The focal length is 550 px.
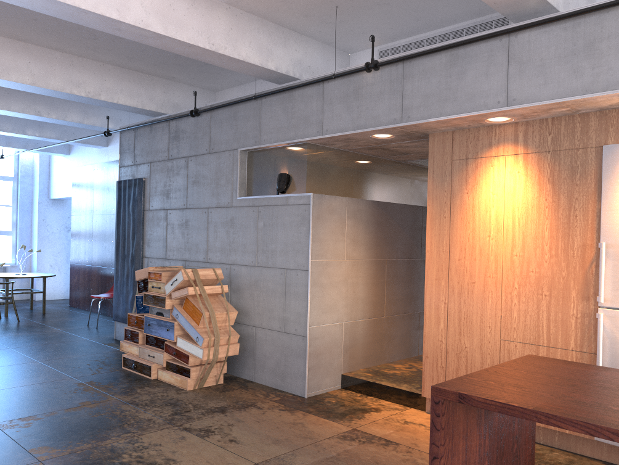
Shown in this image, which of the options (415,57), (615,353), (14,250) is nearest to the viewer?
(615,353)

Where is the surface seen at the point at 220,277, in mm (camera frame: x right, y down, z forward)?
(-1020, 519, 6288)

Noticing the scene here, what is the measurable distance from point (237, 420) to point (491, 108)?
3468 mm

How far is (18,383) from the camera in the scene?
6.07m

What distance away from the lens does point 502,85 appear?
423cm

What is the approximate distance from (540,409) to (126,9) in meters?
4.46

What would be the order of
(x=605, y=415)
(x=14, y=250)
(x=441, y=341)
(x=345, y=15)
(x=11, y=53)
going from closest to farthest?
1. (x=605, y=415)
2. (x=441, y=341)
3. (x=345, y=15)
4. (x=11, y=53)
5. (x=14, y=250)

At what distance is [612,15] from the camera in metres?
3.68

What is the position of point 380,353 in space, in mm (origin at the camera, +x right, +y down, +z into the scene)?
(862, 1470, 6563)

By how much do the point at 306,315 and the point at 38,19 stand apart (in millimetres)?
4329

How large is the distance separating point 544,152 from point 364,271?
8.36ft

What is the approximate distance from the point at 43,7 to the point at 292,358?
13.0ft

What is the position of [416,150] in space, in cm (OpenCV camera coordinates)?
(124, -94, 627)

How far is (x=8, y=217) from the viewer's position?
13.6m

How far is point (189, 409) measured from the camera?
17.2 ft

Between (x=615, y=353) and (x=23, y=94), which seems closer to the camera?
(x=615, y=353)

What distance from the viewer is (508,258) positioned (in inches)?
183

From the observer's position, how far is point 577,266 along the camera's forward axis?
4.24 metres

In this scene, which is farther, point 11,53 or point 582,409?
point 11,53

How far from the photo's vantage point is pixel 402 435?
462 cm

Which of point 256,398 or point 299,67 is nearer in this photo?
point 256,398

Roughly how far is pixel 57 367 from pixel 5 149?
8.75 meters

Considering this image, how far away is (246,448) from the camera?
4295 millimetres
